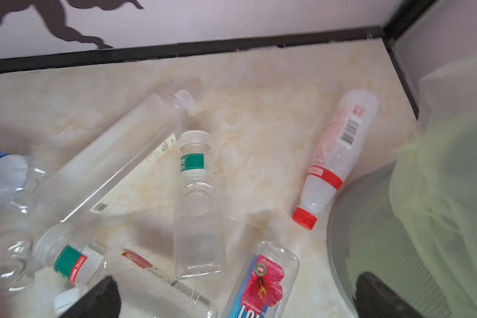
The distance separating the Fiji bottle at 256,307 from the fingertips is 20 cm.
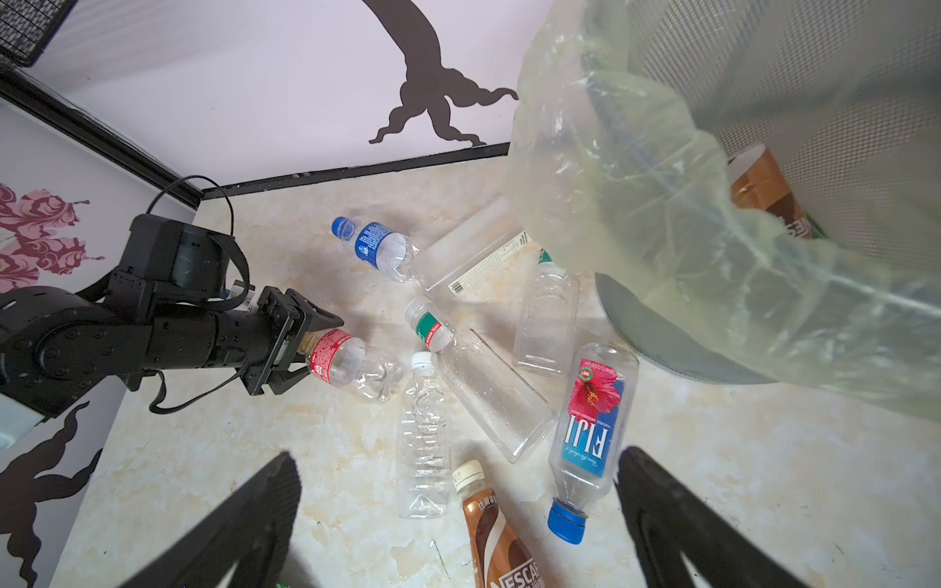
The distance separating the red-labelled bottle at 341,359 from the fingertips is 31 cm.
